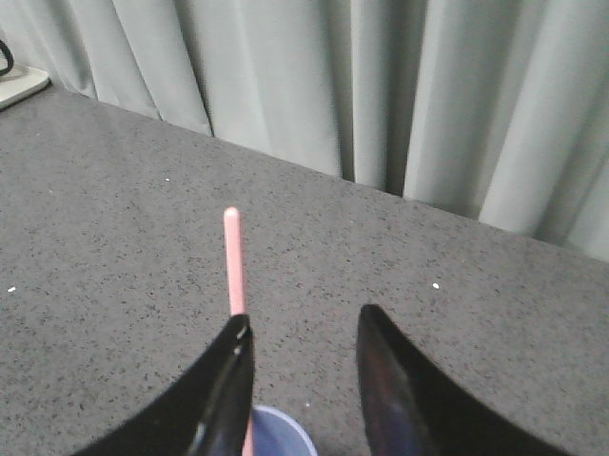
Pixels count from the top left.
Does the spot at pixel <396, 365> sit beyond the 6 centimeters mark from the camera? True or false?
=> true
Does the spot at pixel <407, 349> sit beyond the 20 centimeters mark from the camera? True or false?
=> false
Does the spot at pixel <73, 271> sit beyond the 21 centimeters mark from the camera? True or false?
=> true
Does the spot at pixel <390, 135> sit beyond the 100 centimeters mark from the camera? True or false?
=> false
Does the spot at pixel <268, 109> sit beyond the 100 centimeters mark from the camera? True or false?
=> false
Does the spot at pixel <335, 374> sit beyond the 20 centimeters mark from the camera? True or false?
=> true
